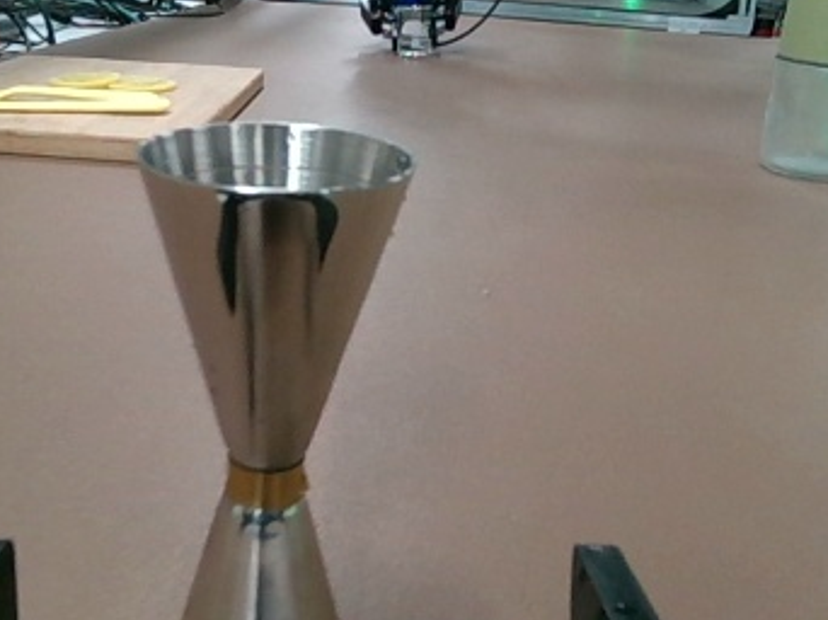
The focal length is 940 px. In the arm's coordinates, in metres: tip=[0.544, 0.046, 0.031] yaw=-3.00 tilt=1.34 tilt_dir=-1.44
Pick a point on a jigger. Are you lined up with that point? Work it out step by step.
Jigger: pixel (267, 429)
Going straight down, the gripper lands at: (298, 561)
Error right in the picture ≈ -0.006 m
Error up in the picture ≈ 0.008 m
Picture right, in the arm's axes = (cos(yaw), sin(yaw)) = (cos(-3.00), sin(-3.00)) = (-0.990, -0.141)
Picture up, in the arm's axes = (-sin(yaw), cos(yaw)) = (0.141, -0.990)
Move = error right * picture right + error up * picture up = -0.006 * (-0.990, -0.141) + 0.008 * (0.141, -0.990) = (0.007, -0.007) m
Goal = tip + move = (0.544, 0.046) + (0.007, -0.007) = (0.551, 0.039) m
Length of the move = sqrt(0.007^2 + (-0.007)^2) = 0.010 m
Lined up (within 0.02 m)? 0.010 < 0.02, so yes
